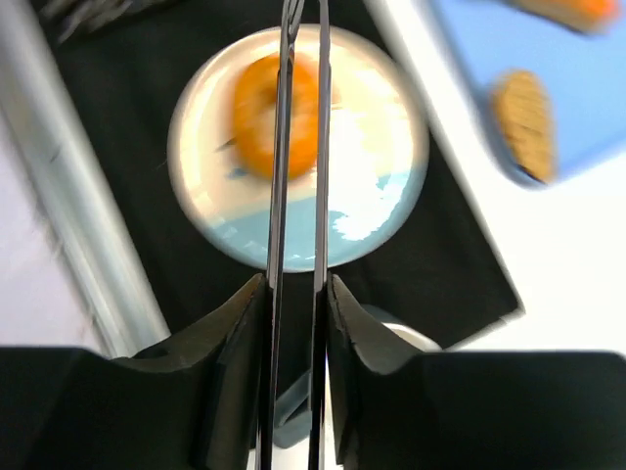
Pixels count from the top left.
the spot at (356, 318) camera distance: 9.9 cm
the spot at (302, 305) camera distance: 32.9 cm
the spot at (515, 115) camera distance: 33.0 cm
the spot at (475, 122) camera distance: 35.6 cm
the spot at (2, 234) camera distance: 31.9 cm
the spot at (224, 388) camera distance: 8.1 cm
